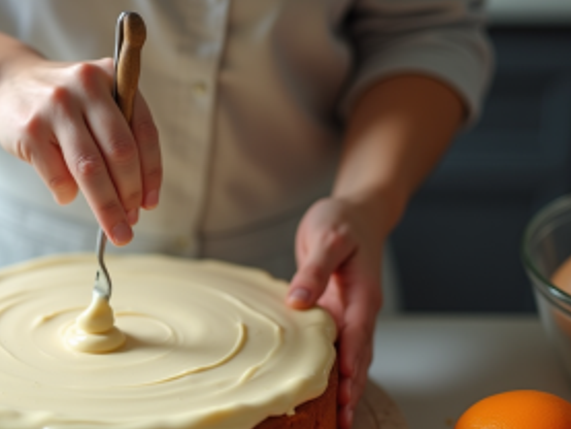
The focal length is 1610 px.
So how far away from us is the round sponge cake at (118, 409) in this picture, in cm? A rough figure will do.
Seen from the camera, the round sponge cake at (118, 409) lies at a depth of 83 cm.

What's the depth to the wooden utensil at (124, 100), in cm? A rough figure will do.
Relative to the camera, the wooden utensil at (124, 100) sits at a depth of 85 cm.

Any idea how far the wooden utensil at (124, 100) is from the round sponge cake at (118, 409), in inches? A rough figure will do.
Measured point to point, the wooden utensil at (124, 100) and the round sponge cake at (118, 409) are 6 in apart.

